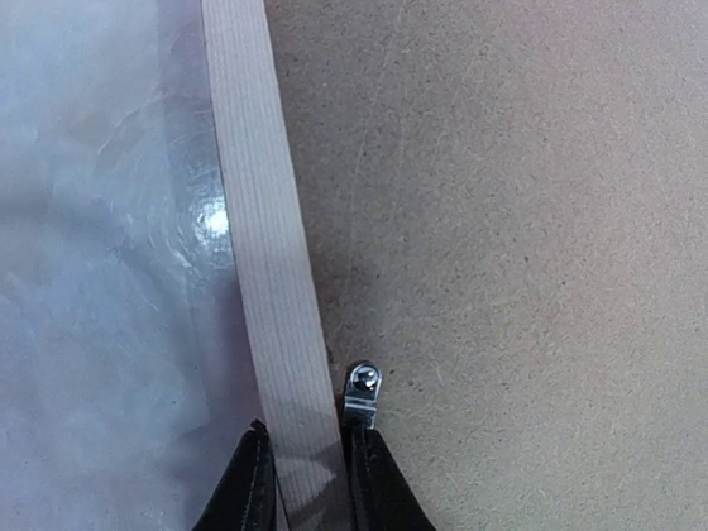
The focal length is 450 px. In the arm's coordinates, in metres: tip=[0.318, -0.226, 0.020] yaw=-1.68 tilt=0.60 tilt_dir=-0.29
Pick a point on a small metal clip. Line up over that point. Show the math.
Small metal clip: pixel (363, 382)
Going straight down, the gripper lands at: (304, 435)
Offset right in the picture ≈ 0.016 m
Offset up in the picture ≈ 0.014 m
Picture right, in the arm's axes = (cos(yaw), sin(yaw)) = (cos(-1.68), sin(-1.68)) = (-0.109, -0.994)
Picture up, in the arm's axes = (-sin(yaw), cos(yaw)) = (0.994, -0.109)
Move = offset right × picture right + offset up × picture up = 0.016 × (-0.109, -0.994) + 0.014 × (0.994, -0.109) = (0.012, -0.017) m
Goal = tip + move = (0.318, -0.226) + (0.012, -0.017) = (0.330, -0.243) m
Distance to move = √(0.012² + (-0.017)²) = 0.021 m
Already lined up (within 0.02 m)? 0.021 ≥ 0.02, so no
